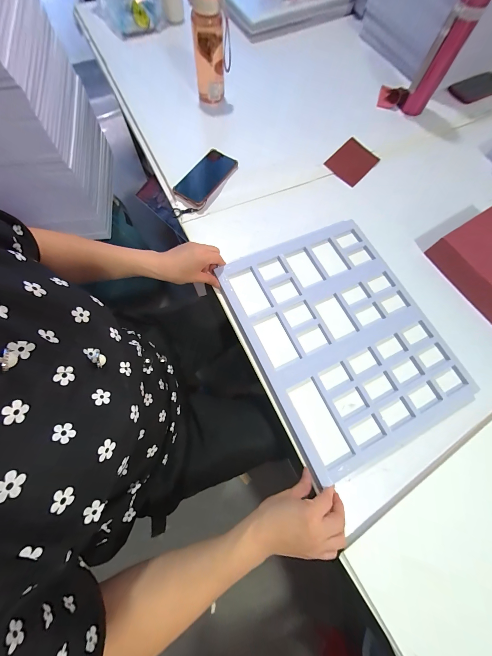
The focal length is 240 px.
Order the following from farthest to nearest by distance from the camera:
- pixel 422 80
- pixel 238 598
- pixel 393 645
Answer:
pixel 238 598 → pixel 422 80 → pixel 393 645

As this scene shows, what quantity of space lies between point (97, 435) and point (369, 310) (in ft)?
1.603

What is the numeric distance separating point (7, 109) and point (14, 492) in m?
0.632

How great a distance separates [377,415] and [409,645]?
29.3 centimetres

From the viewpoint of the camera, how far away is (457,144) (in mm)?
694

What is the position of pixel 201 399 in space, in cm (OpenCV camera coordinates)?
(-10.0, 15.9, 52.8)

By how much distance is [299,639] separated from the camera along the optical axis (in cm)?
87.3

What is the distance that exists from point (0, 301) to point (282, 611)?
4.679 ft

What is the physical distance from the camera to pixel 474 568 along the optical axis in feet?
1.181

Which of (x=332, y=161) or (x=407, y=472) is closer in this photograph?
(x=407, y=472)

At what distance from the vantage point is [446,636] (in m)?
0.333

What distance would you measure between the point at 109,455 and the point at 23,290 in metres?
0.159

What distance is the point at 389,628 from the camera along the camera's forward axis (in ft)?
1.065

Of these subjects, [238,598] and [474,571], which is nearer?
[474,571]

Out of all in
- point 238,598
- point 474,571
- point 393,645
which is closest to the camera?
point 393,645

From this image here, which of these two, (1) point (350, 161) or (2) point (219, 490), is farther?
(2) point (219, 490)

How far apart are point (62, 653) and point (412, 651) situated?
43.1 centimetres

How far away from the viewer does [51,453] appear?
0.559 feet

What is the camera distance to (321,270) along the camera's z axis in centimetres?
49.5

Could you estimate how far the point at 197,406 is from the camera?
20.17 inches

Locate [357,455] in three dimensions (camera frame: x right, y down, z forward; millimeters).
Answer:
(181, 208, 385)

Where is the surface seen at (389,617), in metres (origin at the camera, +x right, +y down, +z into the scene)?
(0.201, 0.405, 0.330)

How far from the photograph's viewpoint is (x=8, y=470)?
0.149 metres
